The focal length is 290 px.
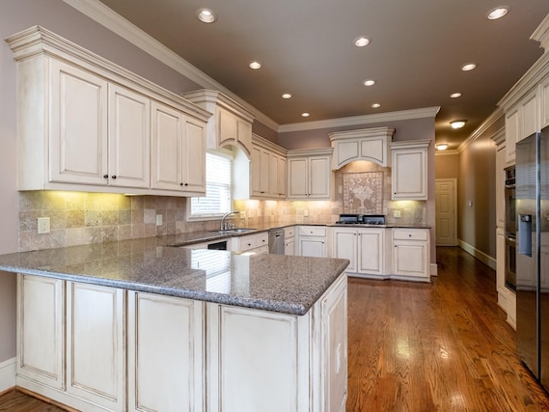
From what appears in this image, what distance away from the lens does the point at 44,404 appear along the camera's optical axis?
1.81m

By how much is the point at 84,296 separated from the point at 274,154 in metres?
4.03

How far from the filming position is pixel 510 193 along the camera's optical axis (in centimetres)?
295

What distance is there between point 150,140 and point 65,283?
1.35 m

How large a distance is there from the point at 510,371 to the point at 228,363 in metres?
2.22

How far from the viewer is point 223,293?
105 centimetres

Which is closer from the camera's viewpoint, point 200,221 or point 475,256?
point 200,221

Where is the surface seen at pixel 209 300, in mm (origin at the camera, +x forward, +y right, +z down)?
(1051, -233, 343)

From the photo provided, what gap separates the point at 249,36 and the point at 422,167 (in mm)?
3495

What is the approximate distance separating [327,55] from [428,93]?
79.5 inches

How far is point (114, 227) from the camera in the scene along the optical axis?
8.61ft

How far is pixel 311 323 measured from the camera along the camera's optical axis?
1.14 meters

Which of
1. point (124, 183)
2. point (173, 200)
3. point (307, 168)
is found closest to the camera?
point (124, 183)

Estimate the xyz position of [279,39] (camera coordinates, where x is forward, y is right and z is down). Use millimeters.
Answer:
(2980, 53, -1725)

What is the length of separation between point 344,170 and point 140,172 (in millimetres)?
4110

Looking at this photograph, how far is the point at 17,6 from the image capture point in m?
2.02

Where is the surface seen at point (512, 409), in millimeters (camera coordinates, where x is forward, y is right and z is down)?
(1740, 1467, 1252)

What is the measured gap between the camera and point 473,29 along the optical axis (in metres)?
2.77

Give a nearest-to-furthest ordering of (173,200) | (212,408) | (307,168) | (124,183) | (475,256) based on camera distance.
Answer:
(212,408)
(124,183)
(173,200)
(307,168)
(475,256)

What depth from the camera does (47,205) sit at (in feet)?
7.06

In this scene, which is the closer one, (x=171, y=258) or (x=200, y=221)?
(x=171, y=258)

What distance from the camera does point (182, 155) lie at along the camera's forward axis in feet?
9.68

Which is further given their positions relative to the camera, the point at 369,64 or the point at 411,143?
the point at 411,143
